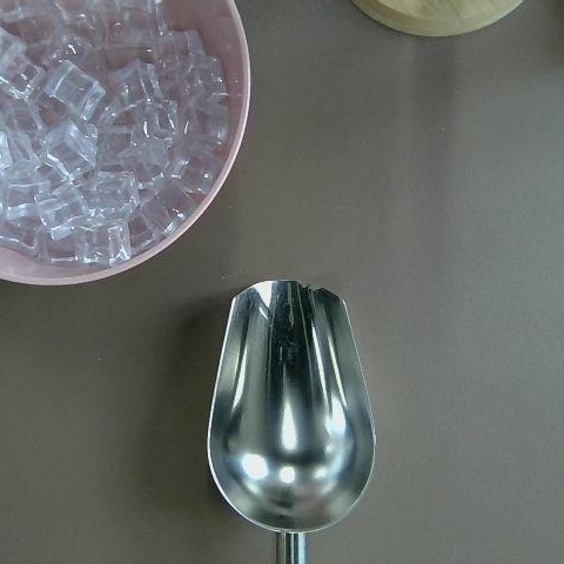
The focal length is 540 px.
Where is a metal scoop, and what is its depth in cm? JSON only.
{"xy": [291, 441], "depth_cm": 33.2}
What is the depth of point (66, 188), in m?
0.305
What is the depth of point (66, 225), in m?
0.299
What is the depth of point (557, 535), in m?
0.345
